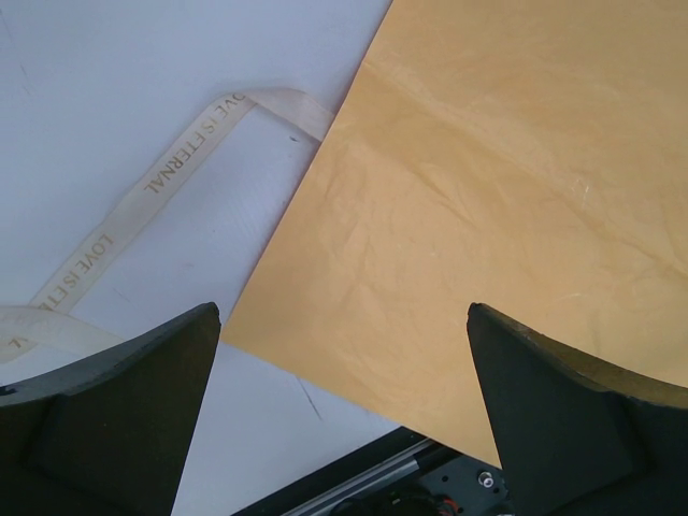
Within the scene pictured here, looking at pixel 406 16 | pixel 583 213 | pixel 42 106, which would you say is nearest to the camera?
pixel 42 106

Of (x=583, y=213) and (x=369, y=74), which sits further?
(x=583, y=213)

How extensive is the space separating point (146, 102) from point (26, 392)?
29.0 centimetres

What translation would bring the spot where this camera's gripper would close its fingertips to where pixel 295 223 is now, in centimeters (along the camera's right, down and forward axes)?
(-4.0, -5.0, 18.4)

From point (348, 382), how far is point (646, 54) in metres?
0.391

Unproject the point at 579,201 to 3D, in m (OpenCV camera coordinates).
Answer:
(0.209, -0.057, 0.377)

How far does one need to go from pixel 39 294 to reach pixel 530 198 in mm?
404

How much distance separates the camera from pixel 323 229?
1.104 feet

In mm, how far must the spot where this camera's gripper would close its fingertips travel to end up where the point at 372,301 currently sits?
205

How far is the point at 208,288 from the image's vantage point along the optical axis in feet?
1.094

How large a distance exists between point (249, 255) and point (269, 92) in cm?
12.4

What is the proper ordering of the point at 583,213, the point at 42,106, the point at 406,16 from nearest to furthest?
the point at 42,106 < the point at 406,16 < the point at 583,213

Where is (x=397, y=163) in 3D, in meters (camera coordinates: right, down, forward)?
(0.039, -0.081, 0.339)

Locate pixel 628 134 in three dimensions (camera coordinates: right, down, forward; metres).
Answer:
(0.254, -0.118, 0.377)

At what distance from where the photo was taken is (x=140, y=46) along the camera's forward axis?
30.2 centimetres

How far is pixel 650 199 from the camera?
1.280ft

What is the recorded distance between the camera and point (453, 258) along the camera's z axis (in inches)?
14.19

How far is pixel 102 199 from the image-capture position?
0.312m

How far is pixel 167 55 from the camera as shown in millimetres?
306

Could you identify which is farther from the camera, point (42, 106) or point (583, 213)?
point (583, 213)

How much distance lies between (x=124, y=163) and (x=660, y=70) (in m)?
0.463

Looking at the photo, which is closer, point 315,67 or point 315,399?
point 315,67

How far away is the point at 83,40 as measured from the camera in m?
0.296

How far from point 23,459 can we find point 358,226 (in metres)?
0.292

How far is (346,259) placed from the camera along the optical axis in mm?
343

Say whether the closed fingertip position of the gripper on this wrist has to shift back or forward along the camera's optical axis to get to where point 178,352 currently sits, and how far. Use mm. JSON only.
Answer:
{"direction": "back", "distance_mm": 35}

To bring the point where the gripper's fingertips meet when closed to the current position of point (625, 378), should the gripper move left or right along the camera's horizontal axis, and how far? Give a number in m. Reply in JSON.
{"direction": "right", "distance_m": 0.055}
